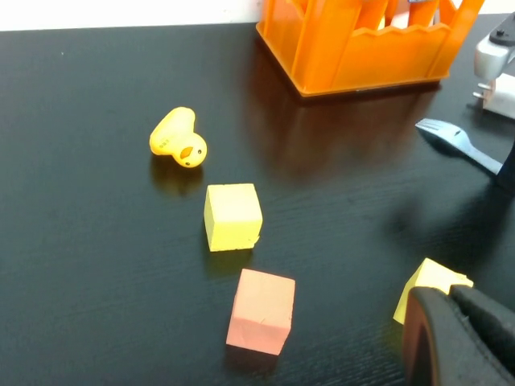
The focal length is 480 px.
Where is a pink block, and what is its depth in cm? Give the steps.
Pixel: (260, 326)
Opposite edges: (254, 350), (271, 275)
Apparent size = sqrt((271 - 254)^2 + (350 - 275)^2) = 77 px
Real size ≈ 5.0 cm
Depth = focal length * real size / apparent size = 480 * 5.0 / 77 = 31.2 cm
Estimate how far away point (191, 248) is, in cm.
36.5
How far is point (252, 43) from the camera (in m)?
0.576
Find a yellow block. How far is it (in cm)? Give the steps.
Pixel: (233, 217)
Opposite edges: (230, 185), (235, 249)
Apparent size = sqrt((235 - 230)^2 + (249 - 185)^2) = 64 px
Real size ≈ 4.9 cm
Depth = focal length * real size / apparent size = 480 * 4.9 / 64 = 36.8 cm
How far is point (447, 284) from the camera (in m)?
0.339
